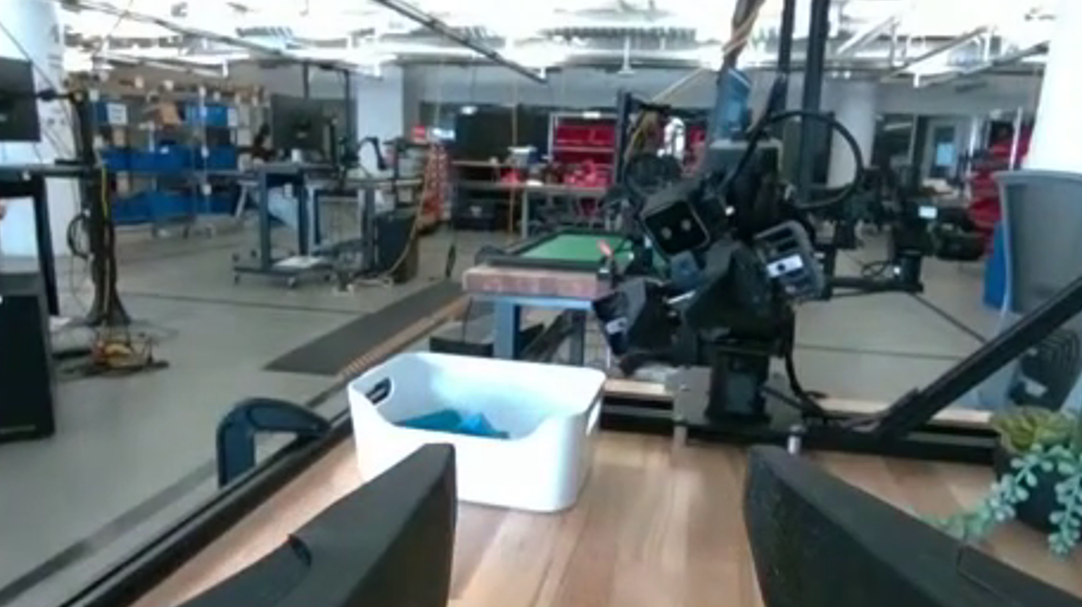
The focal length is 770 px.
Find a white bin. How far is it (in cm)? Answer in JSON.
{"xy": [520, 473], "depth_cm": 58.9}
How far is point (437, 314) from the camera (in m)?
4.875
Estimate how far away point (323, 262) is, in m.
5.446
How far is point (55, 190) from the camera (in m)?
4.346
